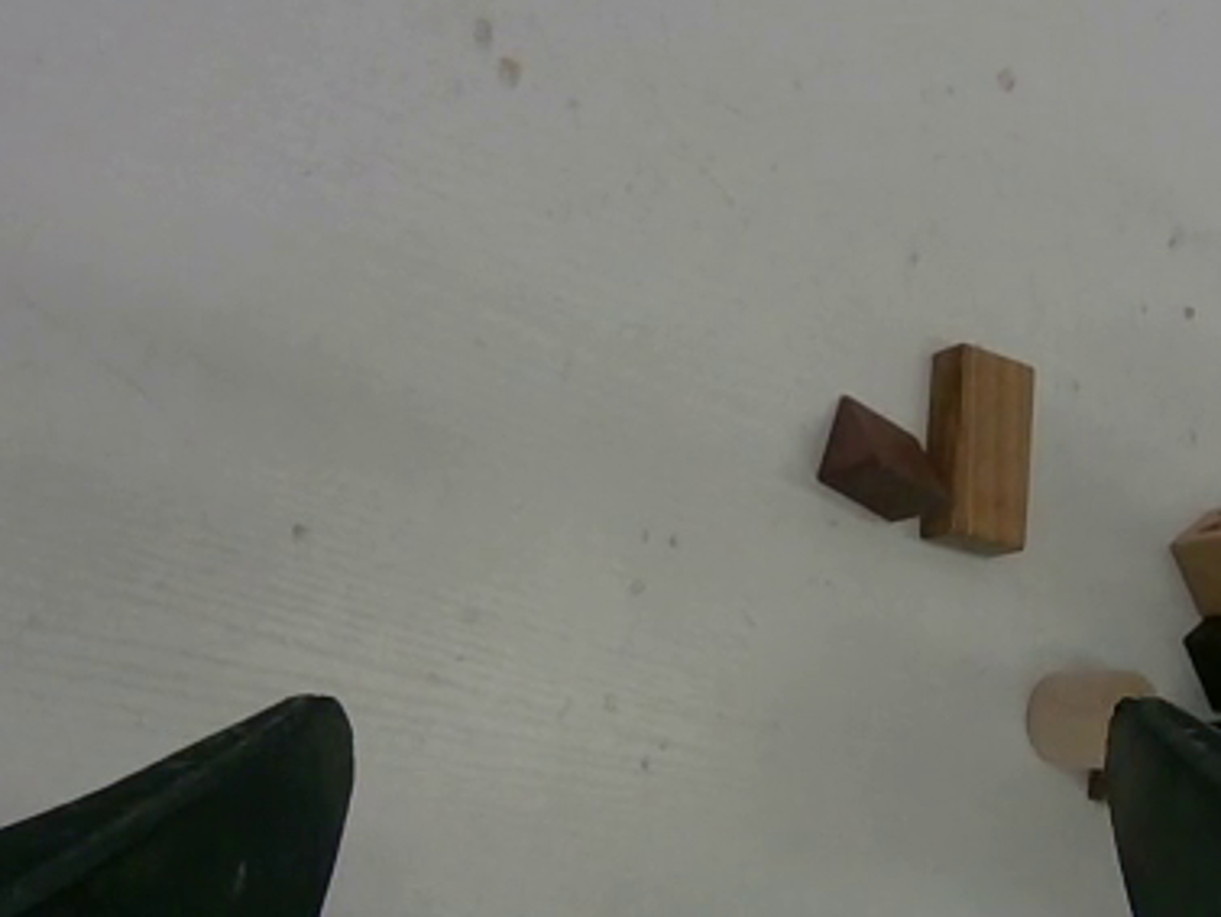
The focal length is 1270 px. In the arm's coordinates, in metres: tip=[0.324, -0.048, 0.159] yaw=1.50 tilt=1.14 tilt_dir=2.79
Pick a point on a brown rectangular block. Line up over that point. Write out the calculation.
Brown rectangular block: pixel (982, 390)
Going straight down, the gripper lands at: (367, 820)
Offset right in the picture ≈ 0.166 m
Offset up in the picture ≈ 0.130 m
Picture right, in the arm's axes = (cos(yaw), sin(yaw)) = (cos(1.50), sin(1.50)) = (0.071, 0.997)
Picture up, in the arm's axes = (-sin(yaw), cos(yaw)) = (-0.997, 0.071)
Move = offset right × picture right + offset up × picture up = 0.166 × (0.071, 0.997) + 0.130 × (-0.997, 0.071) = (-0.118, 0.175) m
New position = tip + move = (0.324, -0.048) + (-0.118, 0.175) = (0.206, 0.127) m
Distance to move = √((-0.118)² + 0.175²) = 0.211 m
Lined up to begin with (within 0.02 m)? 0.211 ≥ 0.02, so no
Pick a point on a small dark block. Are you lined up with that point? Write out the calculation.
Small dark block: pixel (876, 461)
Going straight down, the gripper lands at: (367, 820)
Offset right in the picture ≈ 0.124 m
Offset up in the picture ≈ 0.099 m
Picture right, in the arm's axes = (cos(yaw), sin(yaw)) = (cos(1.50), sin(1.50)) = (0.071, 0.997)
Picture up, in the arm's axes = (-sin(yaw), cos(yaw)) = (-0.997, 0.071)
Move = offset right × picture right + offset up × picture up = 0.124 × (0.071, 0.997) + 0.099 × (-0.997, 0.071) = (-0.090, 0.131) m
New position = tip + move = (0.324, -0.048) + (-0.090, 0.131) = (0.234, 0.083) m
Distance to move = √((-0.090)² + 0.131²) = 0.159 m
Lined up (within 0.02 m)? 0.159 ≥ 0.02, so no
